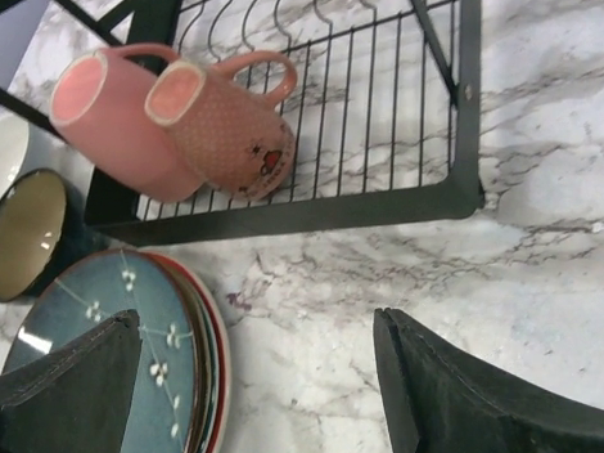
How far do you reckon the surface at (71,174) is from the surface at (580,268) (mm)? Return JSON. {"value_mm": 482}
how much deeper in the frame is the surface at (71,174) than the surface at (247,151)
(in mm) Return JSON. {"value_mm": 214}
Depth of the surface at (426,207) from the viewer (mm)? Return JSON. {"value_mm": 272}
Which is closest to the camera between the surface at (580,268) and the surface at (216,66)? Return JSON. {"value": "surface at (580,268)"}
How far from the camera would you say the surface at (279,416) is (mm)? Return JSON. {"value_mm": 318}
Tell me the distance from the viewpoint to the surface at (213,376). (in mm) Return JSON. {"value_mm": 305}
Compute the norm of the vector from the surface at (216,66) to the surface at (279,416). (in mm) Return JSON. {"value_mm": 223}
Measure the surface at (426,207) to the surface at (213,376), straight line. (in mm) Return JSON. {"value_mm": 161}
